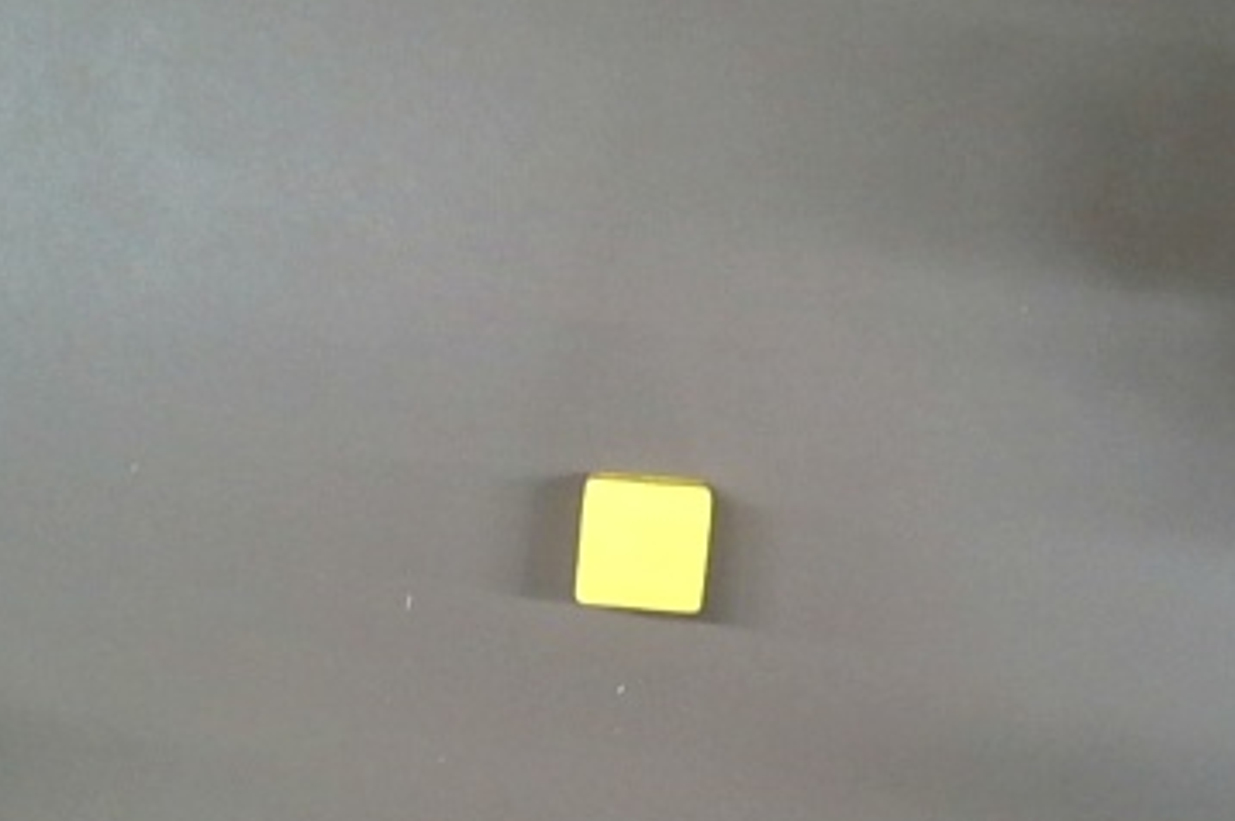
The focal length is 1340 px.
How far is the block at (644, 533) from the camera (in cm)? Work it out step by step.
True span ≈ 5.1 cm
Endpoints: (639, 607), (649, 477)
Span in pixels = sqrt((649 - 639)^2 + (607 - 477)^2) = 130 px
Depth = focal length * true span / span in pixels = 1340 * 5.1 / 130 = 52.6 cm
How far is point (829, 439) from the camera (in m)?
0.561
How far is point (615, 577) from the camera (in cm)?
51.9
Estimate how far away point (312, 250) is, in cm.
55.6
